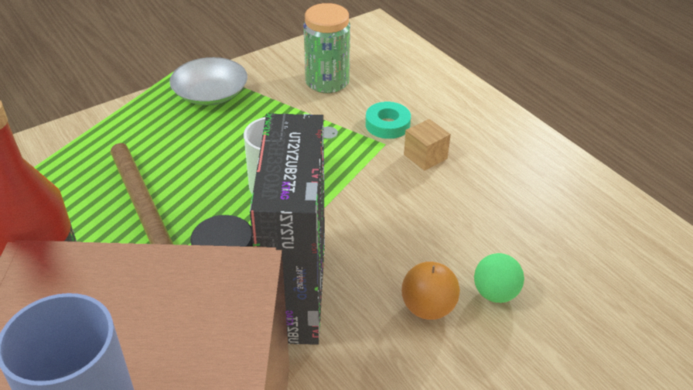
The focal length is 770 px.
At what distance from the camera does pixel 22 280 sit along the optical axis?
2.189ft

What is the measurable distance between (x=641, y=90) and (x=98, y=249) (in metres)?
2.204

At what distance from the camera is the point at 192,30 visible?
2751 millimetres

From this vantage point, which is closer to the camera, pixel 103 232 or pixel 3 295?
pixel 3 295

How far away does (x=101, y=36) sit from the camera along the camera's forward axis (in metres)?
2.712

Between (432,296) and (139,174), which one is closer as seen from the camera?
(432,296)

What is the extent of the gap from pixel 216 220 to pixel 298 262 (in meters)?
0.097

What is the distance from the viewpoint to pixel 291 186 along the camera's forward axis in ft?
2.391

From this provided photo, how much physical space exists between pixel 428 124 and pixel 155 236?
0.401 m

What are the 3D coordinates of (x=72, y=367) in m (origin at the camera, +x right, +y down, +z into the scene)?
(-0.212, 0.133, 0.592)

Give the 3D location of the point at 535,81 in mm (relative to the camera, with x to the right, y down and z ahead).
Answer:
(627, -376, 2537)

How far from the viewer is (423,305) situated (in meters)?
0.833

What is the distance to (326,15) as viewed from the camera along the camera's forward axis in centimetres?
112.7

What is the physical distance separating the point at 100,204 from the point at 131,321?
40.2cm

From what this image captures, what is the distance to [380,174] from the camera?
1.052 meters

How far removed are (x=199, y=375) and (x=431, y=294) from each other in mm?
313

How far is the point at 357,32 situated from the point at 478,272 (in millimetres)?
606

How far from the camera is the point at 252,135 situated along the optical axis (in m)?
0.997

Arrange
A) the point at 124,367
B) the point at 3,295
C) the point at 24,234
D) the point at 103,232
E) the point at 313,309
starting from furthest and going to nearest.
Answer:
the point at 103,232
the point at 313,309
the point at 24,234
the point at 3,295
the point at 124,367

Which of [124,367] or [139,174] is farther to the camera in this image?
[139,174]

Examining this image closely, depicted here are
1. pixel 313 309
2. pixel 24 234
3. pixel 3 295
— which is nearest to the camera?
pixel 3 295

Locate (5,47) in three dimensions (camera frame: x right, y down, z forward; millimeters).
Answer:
(-1181, -511, 2653)

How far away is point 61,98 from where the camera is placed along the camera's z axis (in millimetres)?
2435
